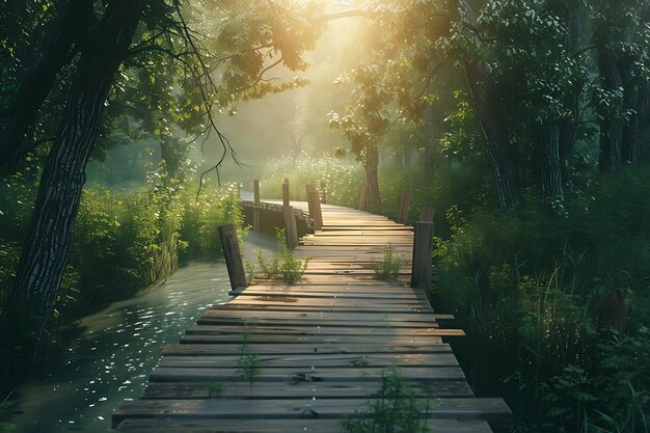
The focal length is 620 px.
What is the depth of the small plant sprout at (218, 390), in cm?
419.1
